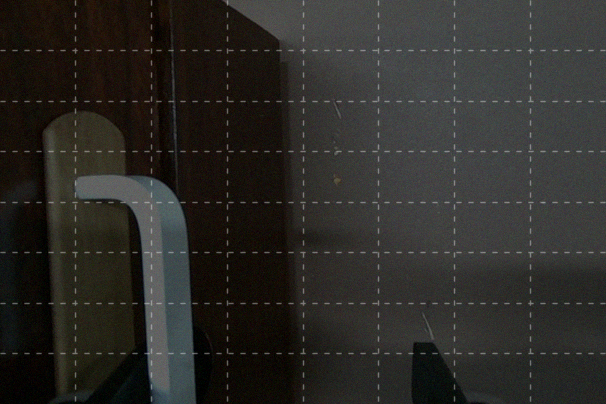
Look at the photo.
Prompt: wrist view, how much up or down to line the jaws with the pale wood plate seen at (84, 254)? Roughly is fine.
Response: Up: 5 centimetres

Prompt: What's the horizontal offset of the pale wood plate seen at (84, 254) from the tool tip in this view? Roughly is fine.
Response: Left: 6 centimetres

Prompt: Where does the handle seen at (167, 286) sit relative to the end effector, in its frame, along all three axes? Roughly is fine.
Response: Left: 3 centimetres, up: 4 centimetres, back: 4 centimetres

